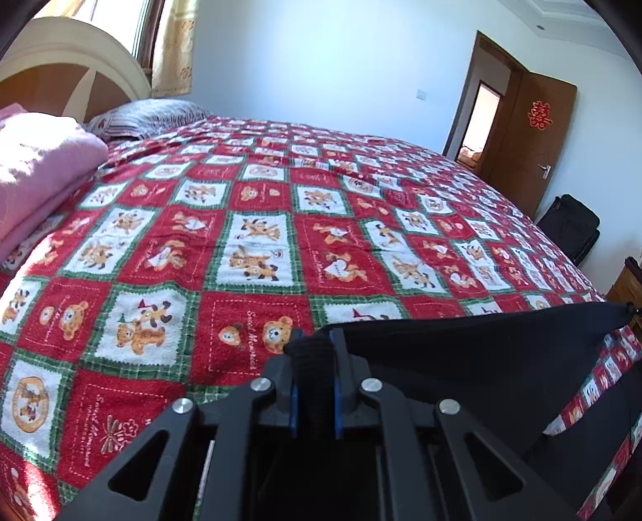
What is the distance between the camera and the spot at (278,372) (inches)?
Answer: 3.3
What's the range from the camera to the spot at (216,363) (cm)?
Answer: 15.4
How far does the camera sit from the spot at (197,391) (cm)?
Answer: 13.4
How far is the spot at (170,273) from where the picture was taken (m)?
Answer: 0.209
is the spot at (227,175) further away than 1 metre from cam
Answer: No
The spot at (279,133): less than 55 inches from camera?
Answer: Yes
